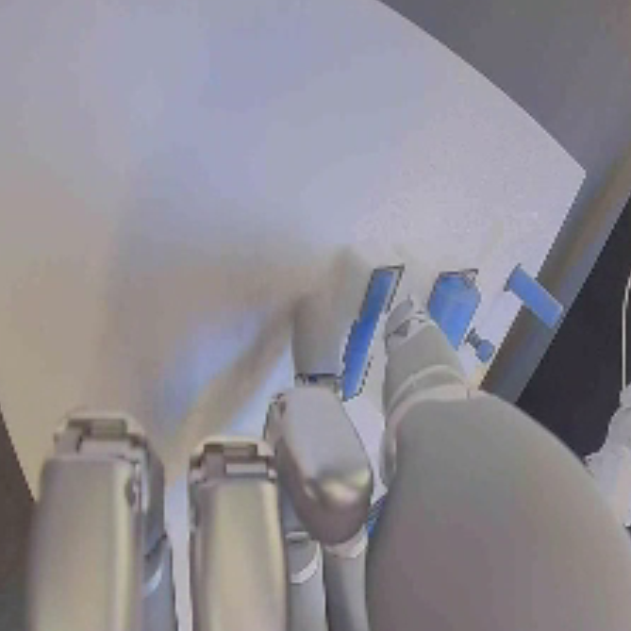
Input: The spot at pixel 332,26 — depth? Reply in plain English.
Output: I'd say 9.4 cm.
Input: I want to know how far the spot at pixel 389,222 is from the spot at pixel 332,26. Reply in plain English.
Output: Close to 6.6 cm.
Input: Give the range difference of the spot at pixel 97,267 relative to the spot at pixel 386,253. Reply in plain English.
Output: Around -7.0 cm, I think.
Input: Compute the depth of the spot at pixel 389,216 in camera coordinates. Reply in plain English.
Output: It's roughly 14.5 cm from the lens.
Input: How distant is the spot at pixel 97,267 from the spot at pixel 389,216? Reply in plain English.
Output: Looks like 10.1 cm.
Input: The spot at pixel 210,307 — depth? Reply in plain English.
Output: Estimated at 11.2 cm.
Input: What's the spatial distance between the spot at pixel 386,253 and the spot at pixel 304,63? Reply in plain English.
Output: Roughly 7.5 cm in a straight line.
